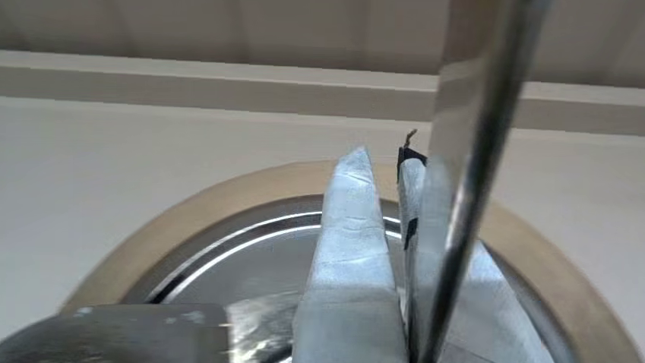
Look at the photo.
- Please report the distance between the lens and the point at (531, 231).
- Maybe 0.276 m.
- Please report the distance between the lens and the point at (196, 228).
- Maybe 0.275 m.
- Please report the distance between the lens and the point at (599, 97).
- Maybe 0.295 m.
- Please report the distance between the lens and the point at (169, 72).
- Maybe 0.311 m.
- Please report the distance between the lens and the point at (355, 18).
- Maybe 0.298 m.
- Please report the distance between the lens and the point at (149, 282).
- Maybe 0.257 m.
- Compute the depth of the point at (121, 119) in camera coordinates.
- Approximately 0.329 m.
